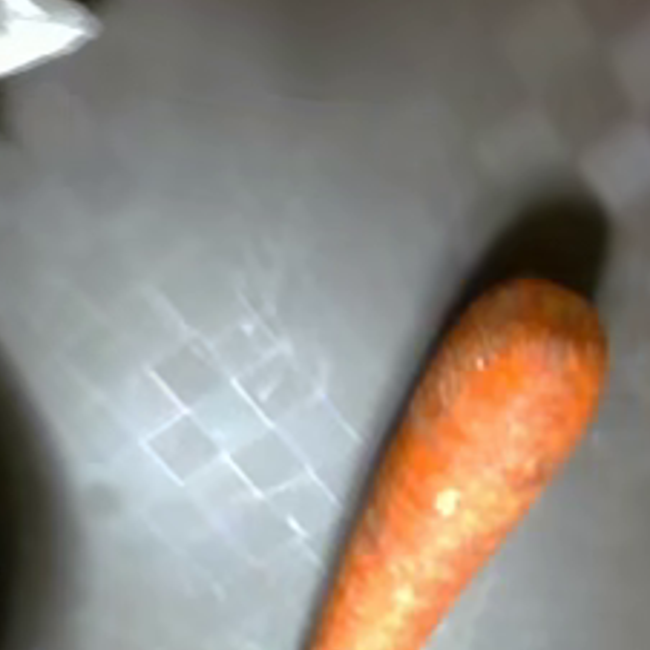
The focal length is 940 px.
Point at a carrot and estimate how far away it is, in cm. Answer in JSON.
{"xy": [510, 386], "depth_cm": 14.9}
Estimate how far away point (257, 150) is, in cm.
16.4
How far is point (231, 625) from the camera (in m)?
0.218
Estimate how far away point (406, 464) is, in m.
0.167
